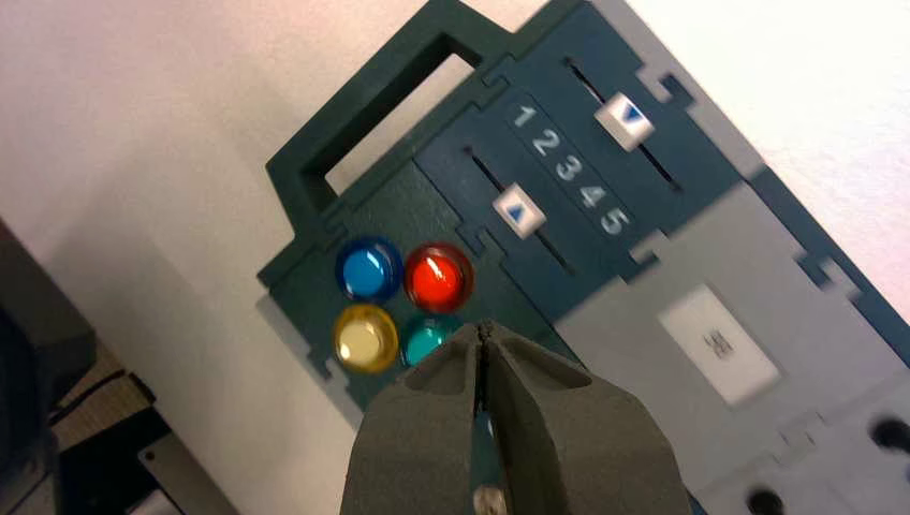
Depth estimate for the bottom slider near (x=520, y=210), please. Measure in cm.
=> 19.7 centimeters.
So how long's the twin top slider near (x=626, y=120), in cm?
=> 2.1 centimeters.
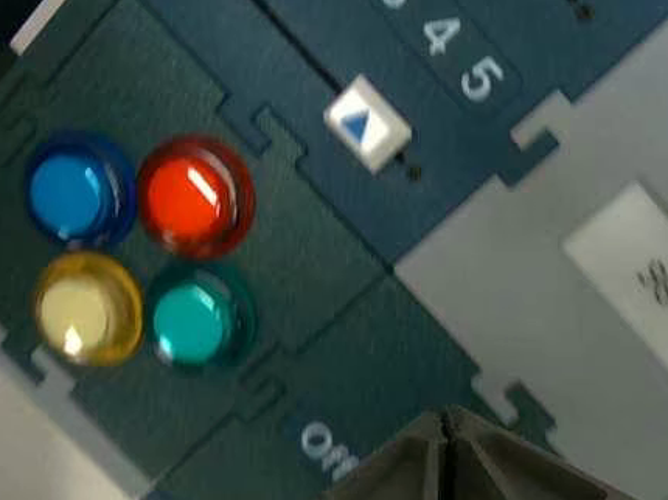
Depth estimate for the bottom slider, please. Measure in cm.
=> 15.6 centimeters.
